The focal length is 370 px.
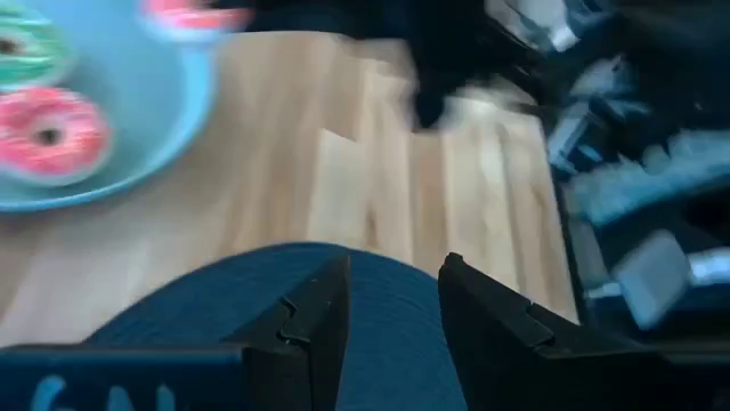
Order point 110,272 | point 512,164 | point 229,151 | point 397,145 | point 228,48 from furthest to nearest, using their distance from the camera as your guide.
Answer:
point 512,164
point 397,145
point 228,48
point 229,151
point 110,272

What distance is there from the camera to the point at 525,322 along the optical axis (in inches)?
2.63

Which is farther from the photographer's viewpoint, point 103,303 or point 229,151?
point 229,151

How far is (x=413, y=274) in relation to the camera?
0.273 m

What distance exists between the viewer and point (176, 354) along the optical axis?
1.35 inches

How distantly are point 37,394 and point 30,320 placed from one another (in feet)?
0.538

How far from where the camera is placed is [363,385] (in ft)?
0.729

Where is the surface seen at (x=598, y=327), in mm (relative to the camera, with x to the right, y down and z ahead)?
(242, 124, 384)

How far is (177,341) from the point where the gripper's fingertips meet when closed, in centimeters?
13.2

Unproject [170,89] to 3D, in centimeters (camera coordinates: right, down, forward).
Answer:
(-11.7, -7.1, 21.7)

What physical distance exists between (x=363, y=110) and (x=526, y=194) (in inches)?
8.28

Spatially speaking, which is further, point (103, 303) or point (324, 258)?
point (324, 258)

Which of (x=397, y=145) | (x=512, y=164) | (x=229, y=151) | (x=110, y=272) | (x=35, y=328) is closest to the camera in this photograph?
(x=35, y=328)

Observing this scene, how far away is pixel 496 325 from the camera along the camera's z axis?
0.071 metres

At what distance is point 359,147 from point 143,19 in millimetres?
161

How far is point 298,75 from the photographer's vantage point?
279 millimetres

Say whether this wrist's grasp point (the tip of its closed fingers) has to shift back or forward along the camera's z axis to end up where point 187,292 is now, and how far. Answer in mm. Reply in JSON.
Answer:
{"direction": "forward", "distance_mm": 79}

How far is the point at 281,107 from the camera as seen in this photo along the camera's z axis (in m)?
0.261

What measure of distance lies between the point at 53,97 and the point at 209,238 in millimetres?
96

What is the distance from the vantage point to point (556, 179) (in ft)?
1.477

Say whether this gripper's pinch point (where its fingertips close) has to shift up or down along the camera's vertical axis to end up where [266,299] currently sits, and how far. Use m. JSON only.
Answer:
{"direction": "down", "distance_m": 0.032}

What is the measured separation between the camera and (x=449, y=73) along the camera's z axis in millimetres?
184

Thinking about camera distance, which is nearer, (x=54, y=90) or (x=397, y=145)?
(x=54, y=90)

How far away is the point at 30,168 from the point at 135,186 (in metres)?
0.041

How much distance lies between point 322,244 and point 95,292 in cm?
12.1

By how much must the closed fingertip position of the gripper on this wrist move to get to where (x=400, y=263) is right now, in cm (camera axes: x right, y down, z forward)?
(1.4, 2.0, 16.0)

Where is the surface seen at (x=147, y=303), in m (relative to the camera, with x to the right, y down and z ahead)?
(-0.106, 0.045, 0.177)
